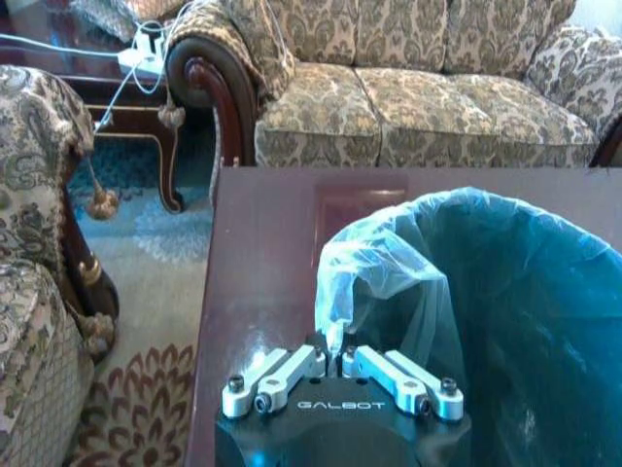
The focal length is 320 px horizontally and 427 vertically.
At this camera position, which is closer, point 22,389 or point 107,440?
point 22,389

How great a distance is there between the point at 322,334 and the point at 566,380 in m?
0.194

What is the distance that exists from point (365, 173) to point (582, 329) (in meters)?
0.735

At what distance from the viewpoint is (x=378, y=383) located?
0.472 ft

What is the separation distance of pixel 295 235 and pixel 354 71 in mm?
1180

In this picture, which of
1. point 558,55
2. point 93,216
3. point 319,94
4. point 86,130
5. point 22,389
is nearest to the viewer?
point 22,389

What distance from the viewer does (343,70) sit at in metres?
1.627

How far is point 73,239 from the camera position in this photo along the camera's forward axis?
0.821 m

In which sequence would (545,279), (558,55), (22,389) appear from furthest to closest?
(558,55) → (22,389) → (545,279)

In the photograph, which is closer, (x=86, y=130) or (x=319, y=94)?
(x=86, y=130)

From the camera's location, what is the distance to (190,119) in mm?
1302

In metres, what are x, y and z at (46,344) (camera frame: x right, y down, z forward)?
(-0.574, 0.175, 0.661)

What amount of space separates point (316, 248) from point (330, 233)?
6.0cm

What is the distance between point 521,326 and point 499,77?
193.1 cm

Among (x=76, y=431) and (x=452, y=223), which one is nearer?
(x=452, y=223)

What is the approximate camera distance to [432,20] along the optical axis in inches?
66.97

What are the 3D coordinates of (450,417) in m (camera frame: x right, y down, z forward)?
(0.050, 0.051, 0.116)

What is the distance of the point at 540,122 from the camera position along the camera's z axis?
144.5 centimetres

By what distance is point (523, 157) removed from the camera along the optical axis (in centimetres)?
141.4

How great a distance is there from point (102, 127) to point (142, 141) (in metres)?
0.142

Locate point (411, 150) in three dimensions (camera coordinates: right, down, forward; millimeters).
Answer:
(403, -269, 1330)

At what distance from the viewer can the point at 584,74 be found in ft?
5.163

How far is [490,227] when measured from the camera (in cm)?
24.0
